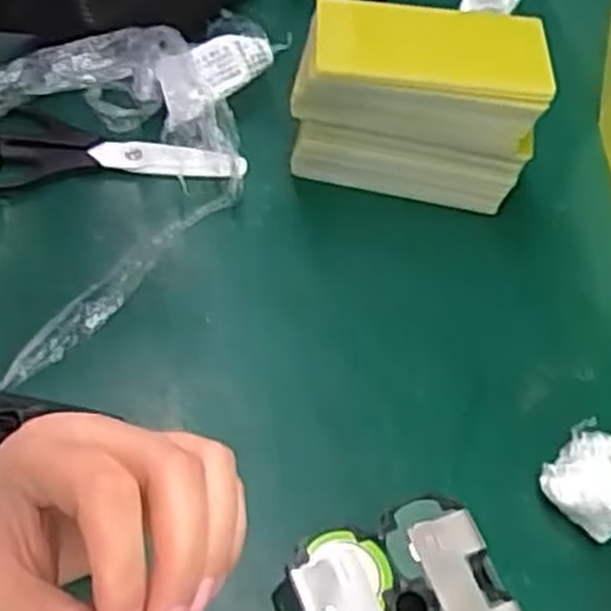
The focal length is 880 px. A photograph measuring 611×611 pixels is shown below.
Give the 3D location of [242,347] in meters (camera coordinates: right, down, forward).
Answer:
(-0.038, 0.025, 0.521)

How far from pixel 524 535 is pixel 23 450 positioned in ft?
1.015

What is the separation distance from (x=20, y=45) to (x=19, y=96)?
0.048 meters

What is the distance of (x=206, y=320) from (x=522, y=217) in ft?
0.759

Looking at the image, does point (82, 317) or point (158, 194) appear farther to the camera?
point (158, 194)

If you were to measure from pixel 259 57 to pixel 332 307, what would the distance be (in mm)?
192

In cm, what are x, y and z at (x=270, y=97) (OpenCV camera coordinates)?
(-2.5, -15.1, 63.0)

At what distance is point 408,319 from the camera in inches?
21.41

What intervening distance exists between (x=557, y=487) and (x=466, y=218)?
0.658 ft

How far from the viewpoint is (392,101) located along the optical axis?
1.729 feet

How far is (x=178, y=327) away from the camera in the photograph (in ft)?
1.693

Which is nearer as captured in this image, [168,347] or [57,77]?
[168,347]

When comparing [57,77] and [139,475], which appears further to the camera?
[57,77]

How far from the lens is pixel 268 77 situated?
63.3cm

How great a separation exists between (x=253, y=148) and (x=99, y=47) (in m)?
0.127

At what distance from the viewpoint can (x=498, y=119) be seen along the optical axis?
531 millimetres

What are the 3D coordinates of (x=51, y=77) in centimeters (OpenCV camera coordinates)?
(-17.4, -15.6, 59.0)

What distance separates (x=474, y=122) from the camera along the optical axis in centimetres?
53.5

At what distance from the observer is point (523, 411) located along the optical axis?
52.2 centimetres

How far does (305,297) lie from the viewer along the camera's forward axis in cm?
54.7

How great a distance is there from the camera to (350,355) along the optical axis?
20.83 inches

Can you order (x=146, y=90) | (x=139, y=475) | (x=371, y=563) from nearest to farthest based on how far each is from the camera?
(x=139, y=475)
(x=371, y=563)
(x=146, y=90)

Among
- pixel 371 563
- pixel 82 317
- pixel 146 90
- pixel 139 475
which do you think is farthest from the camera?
pixel 146 90
